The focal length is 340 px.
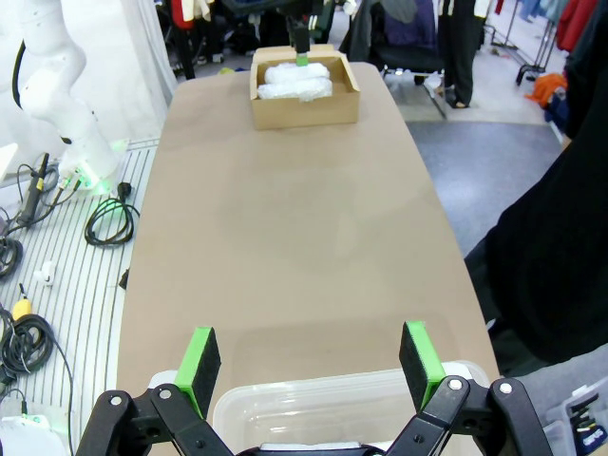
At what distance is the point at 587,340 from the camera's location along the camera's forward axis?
0.470m

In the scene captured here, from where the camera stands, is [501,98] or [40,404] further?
[501,98]

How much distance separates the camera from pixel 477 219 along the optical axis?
5.802 ft

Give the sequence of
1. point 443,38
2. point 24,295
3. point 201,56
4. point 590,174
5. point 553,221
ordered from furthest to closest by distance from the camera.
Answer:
point 201,56, point 443,38, point 24,295, point 553,221, point 590,174

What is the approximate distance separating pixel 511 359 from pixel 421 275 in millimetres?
400

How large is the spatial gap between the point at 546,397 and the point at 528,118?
218.4 cm

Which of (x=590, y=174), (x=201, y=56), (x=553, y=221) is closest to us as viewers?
(x=590, y=174)

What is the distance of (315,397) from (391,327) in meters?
0.169

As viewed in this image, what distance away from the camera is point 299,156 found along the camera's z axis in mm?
723

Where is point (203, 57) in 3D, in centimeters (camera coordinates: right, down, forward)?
(-90.0, -159.4, 273.4)

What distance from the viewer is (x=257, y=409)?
411mm

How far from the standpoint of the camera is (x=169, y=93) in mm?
2145

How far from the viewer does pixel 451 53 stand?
2058 millimetres

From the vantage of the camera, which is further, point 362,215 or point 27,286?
point 27,286

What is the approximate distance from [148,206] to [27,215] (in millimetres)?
526

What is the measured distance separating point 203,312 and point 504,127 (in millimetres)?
2579

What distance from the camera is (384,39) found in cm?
214.5

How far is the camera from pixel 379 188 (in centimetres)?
66.5

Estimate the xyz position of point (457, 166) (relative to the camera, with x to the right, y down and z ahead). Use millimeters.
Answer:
(953, -430, 1995)

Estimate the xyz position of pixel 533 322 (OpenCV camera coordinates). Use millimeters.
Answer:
(464, 176, 581)

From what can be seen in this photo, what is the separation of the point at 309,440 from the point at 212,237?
0.378m

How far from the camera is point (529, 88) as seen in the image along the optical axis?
2.613 m

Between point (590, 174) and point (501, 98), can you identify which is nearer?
point (590, 174)
